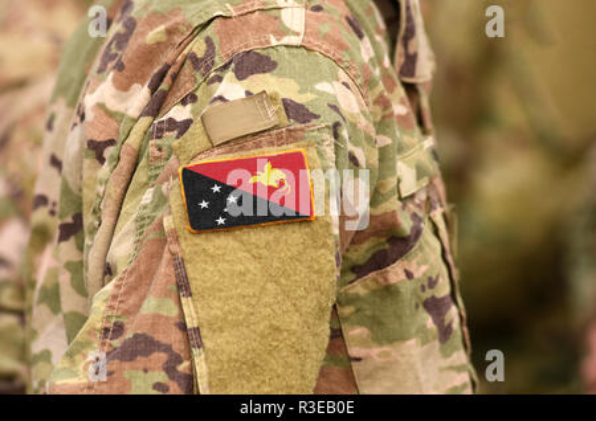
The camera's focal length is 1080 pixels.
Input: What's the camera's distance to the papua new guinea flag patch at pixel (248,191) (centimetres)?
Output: 64.9 centimetres
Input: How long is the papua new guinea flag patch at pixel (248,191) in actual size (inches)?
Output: 3.0 inches
